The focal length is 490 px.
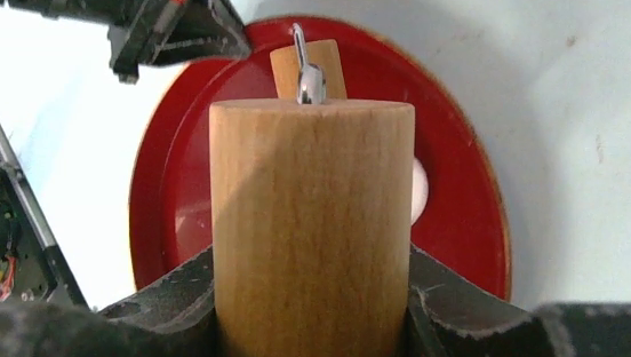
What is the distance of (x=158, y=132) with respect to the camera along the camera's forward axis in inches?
15.68

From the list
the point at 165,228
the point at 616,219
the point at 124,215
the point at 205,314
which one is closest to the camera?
the point at 205,314

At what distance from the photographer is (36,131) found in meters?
0.53

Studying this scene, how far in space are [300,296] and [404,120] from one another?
33mm

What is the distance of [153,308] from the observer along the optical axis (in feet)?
0.24

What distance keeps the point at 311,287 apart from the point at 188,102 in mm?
342

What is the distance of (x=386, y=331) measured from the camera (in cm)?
8.0

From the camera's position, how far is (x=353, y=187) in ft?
0.24

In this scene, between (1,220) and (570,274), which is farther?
(1,220)

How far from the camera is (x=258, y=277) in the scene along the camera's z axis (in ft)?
0.25

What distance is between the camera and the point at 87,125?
47.9 centimetres

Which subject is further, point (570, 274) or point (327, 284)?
point (570, 274)

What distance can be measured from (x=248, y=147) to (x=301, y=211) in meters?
0.01

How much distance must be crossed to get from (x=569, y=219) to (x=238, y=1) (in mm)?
272

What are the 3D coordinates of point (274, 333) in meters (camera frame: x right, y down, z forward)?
(-0.006, 0.024, 0.076)

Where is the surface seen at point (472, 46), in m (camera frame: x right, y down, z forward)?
(0.090, -0.076, 0.280)

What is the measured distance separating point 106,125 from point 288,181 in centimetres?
43.8

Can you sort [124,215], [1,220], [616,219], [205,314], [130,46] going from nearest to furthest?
[205,314] → [616,219] → [130,46] → [124,215] → [1,220]

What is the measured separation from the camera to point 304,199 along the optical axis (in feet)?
0.24

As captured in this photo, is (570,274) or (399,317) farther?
(570,274)

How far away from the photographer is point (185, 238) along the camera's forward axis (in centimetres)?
41.0

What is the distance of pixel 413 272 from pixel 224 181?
4.1 centimetres

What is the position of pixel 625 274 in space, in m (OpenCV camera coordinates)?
(0.155, 0.048, 0.245)
